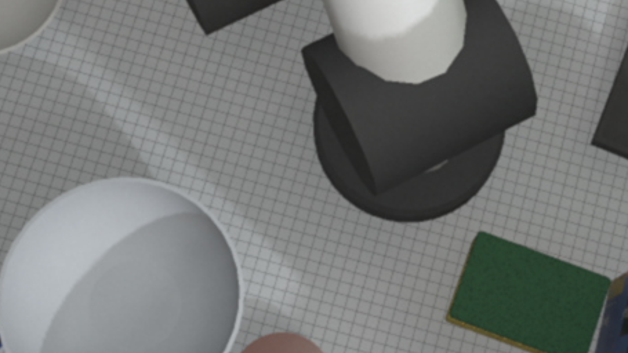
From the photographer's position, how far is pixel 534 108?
76.1 centimetres

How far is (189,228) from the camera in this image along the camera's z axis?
2.838 ft

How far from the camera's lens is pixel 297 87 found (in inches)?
35.90

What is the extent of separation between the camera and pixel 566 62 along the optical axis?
35.90 inches

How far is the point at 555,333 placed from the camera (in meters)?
0.833

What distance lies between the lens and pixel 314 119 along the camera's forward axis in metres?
0.874
